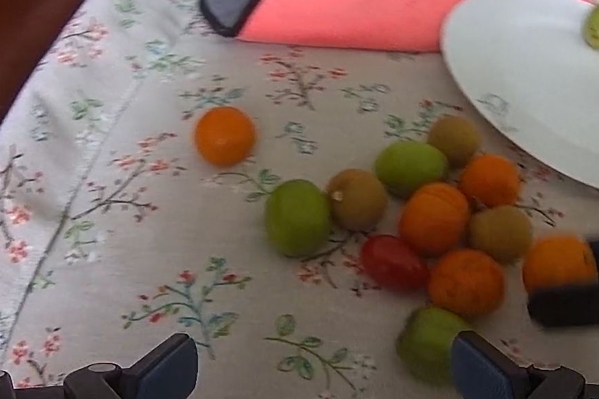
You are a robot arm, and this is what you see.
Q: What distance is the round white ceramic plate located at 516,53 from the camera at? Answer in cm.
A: 31.7 centimetres.
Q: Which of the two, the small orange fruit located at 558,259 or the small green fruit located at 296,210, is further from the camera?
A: The small green fruit.
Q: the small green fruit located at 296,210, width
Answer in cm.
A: 2.8 centimetres.
